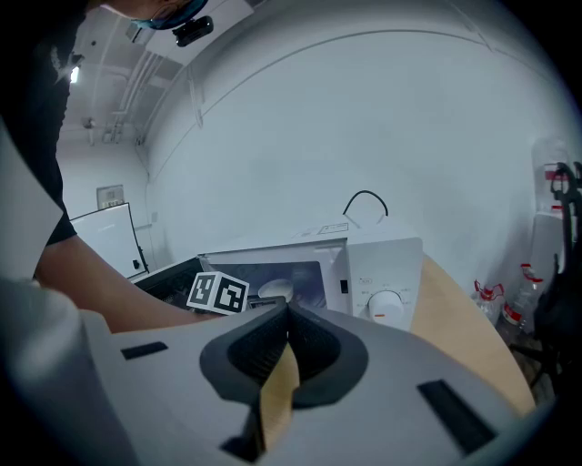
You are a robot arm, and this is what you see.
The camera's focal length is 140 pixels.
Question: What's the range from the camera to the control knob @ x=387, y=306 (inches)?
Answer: approximately 5 in

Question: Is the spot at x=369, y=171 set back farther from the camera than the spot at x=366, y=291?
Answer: yes

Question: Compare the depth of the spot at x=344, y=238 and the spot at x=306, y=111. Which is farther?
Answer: the spot at x=306, y=111

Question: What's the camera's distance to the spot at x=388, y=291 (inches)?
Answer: approximately 5 in

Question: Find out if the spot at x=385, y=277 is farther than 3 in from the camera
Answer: yes

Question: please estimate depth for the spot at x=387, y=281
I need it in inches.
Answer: approximately 5 in

